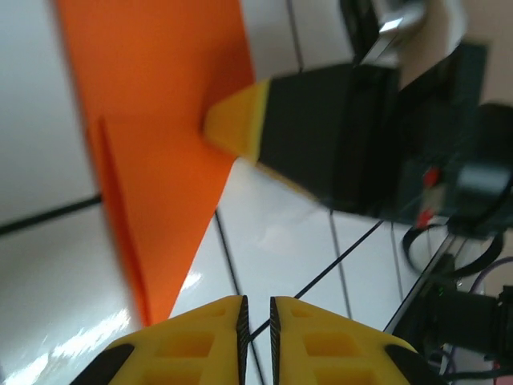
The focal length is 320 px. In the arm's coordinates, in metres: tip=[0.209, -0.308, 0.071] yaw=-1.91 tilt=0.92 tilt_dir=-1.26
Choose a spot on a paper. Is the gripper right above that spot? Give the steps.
Paper: at (153, 104)
Spot straight below the gripper: (154, 277)
Gap right in the picture ≈ -0.002 m
Gap up in the picture ≈ 0.076 m
Picture right, in the arm's axes = (cos(yaw), sin(yaw)) = (cos(-1.91), sin(-1.91)) = (-0.333, -0.943)
Picture up, in the arm's axes = (-sin(yaw), cos(yaw)) = (0.943, -0.333)
Move = gap right × picture right + gap up × picture up = -0.002 × (-0.333, -0.943) + 0.076 × (0.943, -0.333) = (0.072, -0.023) m
New position = tip + move = (0.209, -0.308) + (0.072, -0.023) = (0.281, -0.331) m
Length of the move = √(0.072² + (-0.023)²) = 0.076 m
Lined up (within 0.02 m)? 0.076 ≥ 0.02, so no
